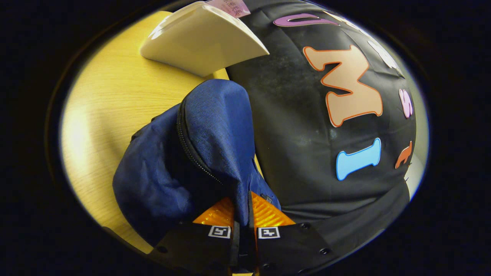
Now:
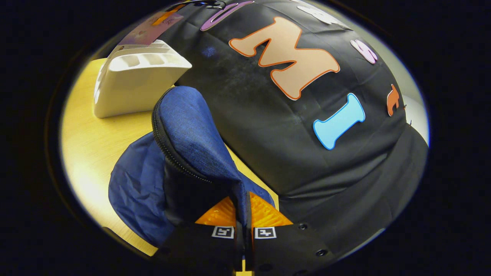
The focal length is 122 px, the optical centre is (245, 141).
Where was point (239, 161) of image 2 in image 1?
[257, 163]
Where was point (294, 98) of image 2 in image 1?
[335, 125]
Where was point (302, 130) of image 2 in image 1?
[327, 156]
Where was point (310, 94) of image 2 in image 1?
[348, 127]
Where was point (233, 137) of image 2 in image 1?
[262, 138]
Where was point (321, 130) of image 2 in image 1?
[341, 161]
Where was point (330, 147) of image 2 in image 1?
[341, 178]
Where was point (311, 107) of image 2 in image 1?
[343, 138]
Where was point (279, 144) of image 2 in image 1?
[302, 160]
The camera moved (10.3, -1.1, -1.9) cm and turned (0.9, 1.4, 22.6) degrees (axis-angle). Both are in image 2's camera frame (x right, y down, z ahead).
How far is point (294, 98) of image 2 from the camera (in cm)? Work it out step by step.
Same point in image 1: (335, 125)
Lens distortion: too large to triangulate
Depth by eye ≈ 40.8 cm
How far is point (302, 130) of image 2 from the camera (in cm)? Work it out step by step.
Same point in image 1: (327, 156)
Lens distortion: too large to triangulate
Depth by eye ≈ 44.9 cm
